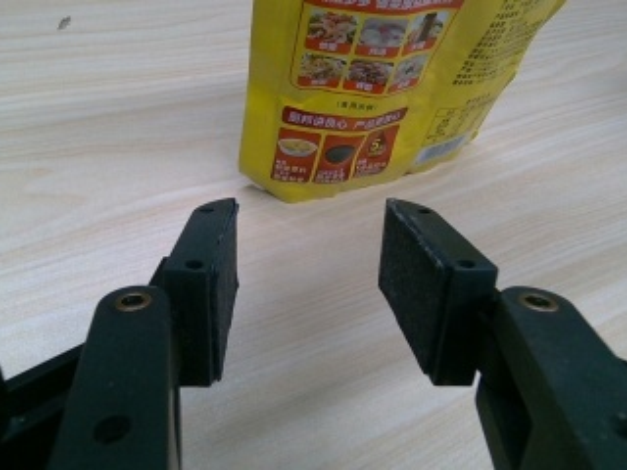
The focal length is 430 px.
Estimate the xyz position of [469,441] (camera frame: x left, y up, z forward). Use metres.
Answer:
(-0.053, -0.070, 0.148)

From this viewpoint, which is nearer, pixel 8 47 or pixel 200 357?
pixel 200 357

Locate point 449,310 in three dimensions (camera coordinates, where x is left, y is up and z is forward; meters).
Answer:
(-0.026, -0.014, 0.082)

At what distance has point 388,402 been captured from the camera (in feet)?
0.494

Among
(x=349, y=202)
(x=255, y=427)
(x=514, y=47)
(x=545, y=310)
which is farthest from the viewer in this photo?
(x=349, y=202)

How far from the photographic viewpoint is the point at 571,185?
0.240m

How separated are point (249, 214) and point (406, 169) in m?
0.078

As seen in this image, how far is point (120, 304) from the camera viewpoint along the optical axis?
71 millimetres

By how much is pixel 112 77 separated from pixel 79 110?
0.103 ft

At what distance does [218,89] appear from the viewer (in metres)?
0.235

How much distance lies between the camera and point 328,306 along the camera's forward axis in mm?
168

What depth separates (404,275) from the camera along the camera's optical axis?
100 mm

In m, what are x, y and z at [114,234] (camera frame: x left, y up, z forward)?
(0.081, 0.000, 0.168)

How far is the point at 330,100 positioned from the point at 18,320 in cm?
13.4

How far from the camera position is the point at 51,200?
17.2cm

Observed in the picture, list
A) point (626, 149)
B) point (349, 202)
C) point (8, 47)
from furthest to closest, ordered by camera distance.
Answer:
point (626, 149) → point (8, 47) → point (349, 202)

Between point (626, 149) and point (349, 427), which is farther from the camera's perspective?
point (626, 149)

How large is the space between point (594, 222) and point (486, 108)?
8.6 cm

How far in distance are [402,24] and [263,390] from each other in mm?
126

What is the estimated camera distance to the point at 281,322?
0.525 ft

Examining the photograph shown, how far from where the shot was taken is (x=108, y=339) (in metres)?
0.062

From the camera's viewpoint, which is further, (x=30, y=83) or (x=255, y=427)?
(x=30, y=83)

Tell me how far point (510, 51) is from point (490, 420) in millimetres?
143
